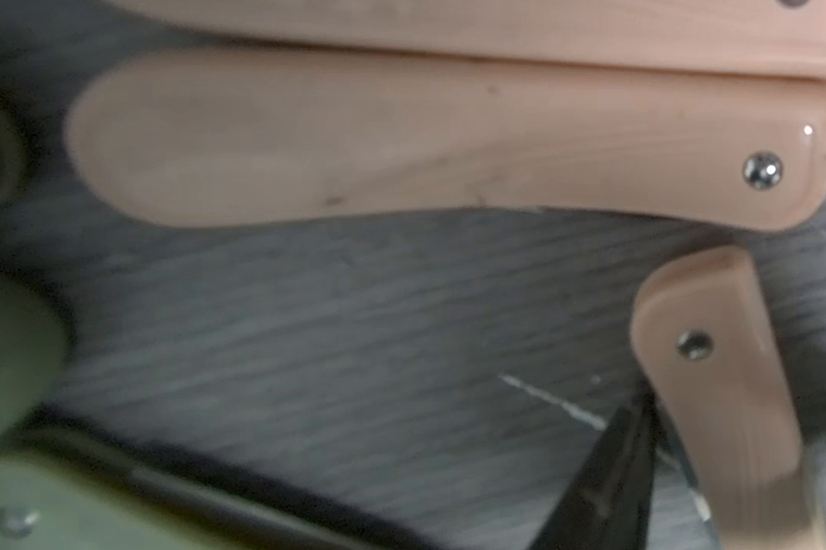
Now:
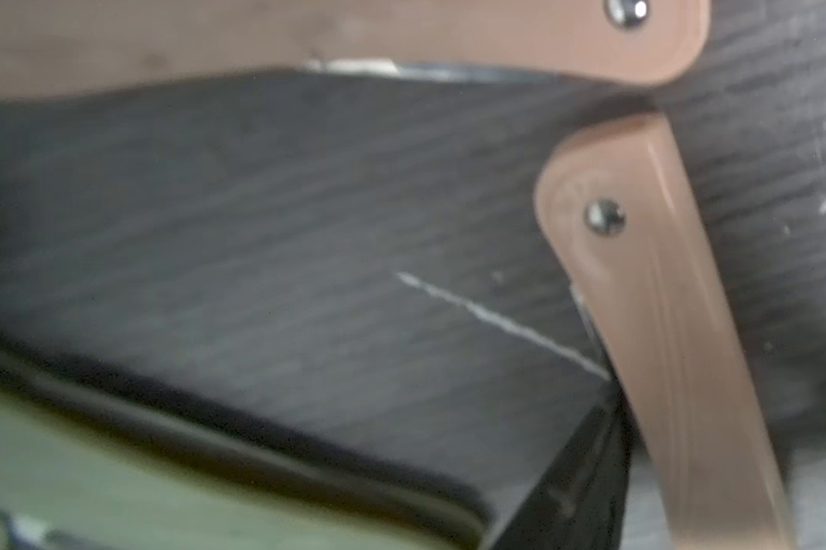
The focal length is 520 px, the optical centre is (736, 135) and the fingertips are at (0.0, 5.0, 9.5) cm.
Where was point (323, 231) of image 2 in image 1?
[438, 336]
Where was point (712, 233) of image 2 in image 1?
[791, 352]
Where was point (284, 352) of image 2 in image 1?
[378, 444]
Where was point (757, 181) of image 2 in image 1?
out of view
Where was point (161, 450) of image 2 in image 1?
[239, 536]
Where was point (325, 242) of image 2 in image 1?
[437, 346]
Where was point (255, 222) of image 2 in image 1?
[374, 326]
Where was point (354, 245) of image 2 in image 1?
[465, 349]
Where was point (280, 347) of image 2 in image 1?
[375, 439]
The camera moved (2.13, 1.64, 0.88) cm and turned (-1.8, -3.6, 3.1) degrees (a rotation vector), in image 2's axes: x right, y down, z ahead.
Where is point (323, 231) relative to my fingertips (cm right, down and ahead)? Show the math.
Match in image 1: (438, 336)
Lens distortion: small
With the camera's turn undone = (438, 336) rotated by (1.8, 3.6, -3.1) degrees = (493, 326)
Disparity in x = 493 − 323 = 170 px
Pixels from centre = 493 − 736 = -243 px
Depth = (focal length × move right − pixels from centre × move ahead) ÷ disparity = (520 × 2.13 − (-243) × 0.88) ÷ 170 = (1107.6 − (-213.84)) ÷ 170 = 1321.44 ÷ 170 = 7.8 cm
Right of the camera = (x − centre x) × depth ÷ focal length = (323 − 736) × 7.8 ÷ 520 = -6.2 cm
Down from the camera = (y − centre y) × depth ÷ focal length = (231 − 135) × 7.8 ÷ 520 = 1.4 cm
From the fingertips = (right, down, depth) − fingertips = (-6.2, 1.4, 7.8) − (0.0, 5.0, 9.5) = (-6.2, -3.6, -1.7) cm
If I closed now, would that point be between the fingertips? no
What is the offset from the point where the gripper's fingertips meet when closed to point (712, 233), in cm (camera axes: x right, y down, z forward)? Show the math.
Match in image 1: (791, 352)
Lens distortion: small
With the camera's turn undone = (791, 352) rotated by (1.8, 3.6, -3.1) degrees = (835, 331)
Disparity in x = 835 − 712 = 123 px
Pixels from centre = 835 − 736 = 99 px
Depth = (focal length × move right − pixels from centre × move ahead) ÷ disparity = (520 × 2.13 − 99 × 0.88) ÷ 123 = (1107.6 − 87.12) ÷ 123 = 1020.48 ÷ 123 = 8.3 cm
Right of the camera = (x − centre x) × depth ÷ focal length = (712 − 736) × 8.3 ÷ 520 = -0.4 cm
Down from the camera = (y − centre y) × depth ÷ focal length = (233 − 135) × 8.3 ÷ 520 = 1.6 cm
From the fingertips = (right, down, depth) − fingertips = (-0.4, 1.6, 8.3) − (0.0, 5.0, 9.5) = (-0.4, -3.4, -1.2) cm
If I closed now, would that point be between the fingertips? no
